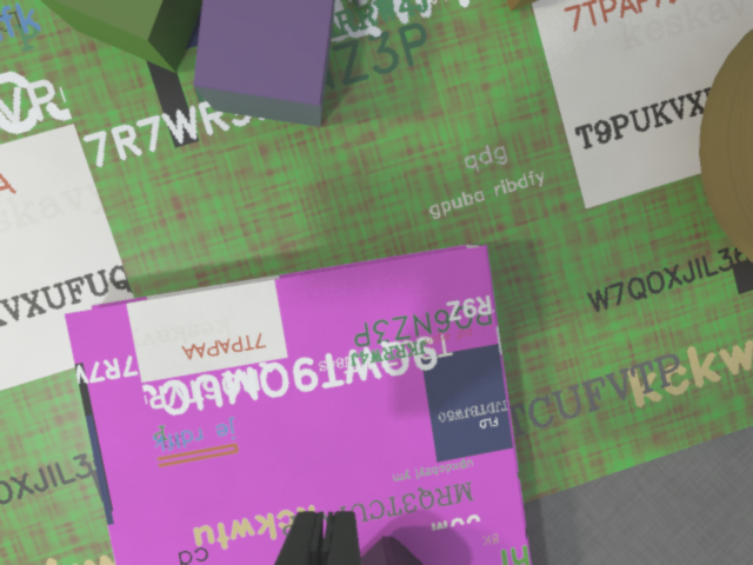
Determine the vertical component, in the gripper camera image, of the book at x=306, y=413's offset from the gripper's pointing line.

1.5 cm up

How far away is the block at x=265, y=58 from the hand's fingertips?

13.8 cm

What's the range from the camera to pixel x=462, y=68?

22.6 cm

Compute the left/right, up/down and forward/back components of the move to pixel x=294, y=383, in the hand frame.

1.5 cm left, 2.6 cm up, 6.7 cm forward

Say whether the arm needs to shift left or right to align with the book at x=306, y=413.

left

